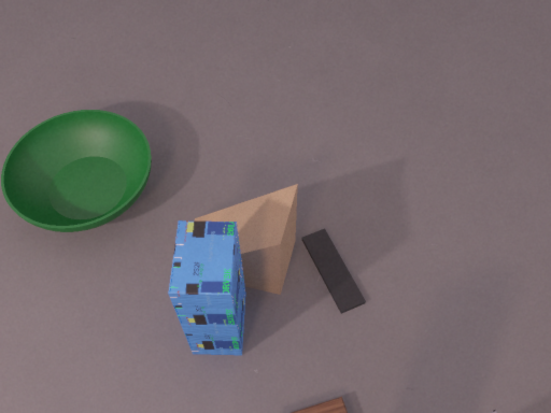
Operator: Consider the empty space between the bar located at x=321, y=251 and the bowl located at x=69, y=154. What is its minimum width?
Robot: 14.3 centimetres.
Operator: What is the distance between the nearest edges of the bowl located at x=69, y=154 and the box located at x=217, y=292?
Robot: 8.7 centimetres.
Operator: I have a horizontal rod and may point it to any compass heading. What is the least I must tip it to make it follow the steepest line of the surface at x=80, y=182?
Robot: 0°.
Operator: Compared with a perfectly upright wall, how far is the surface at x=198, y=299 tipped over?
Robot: 1°.
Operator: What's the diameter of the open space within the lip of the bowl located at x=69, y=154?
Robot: 12.5 centimetres.
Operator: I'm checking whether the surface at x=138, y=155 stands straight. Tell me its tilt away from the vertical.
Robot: 41°.
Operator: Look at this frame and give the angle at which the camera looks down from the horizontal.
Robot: 57°.
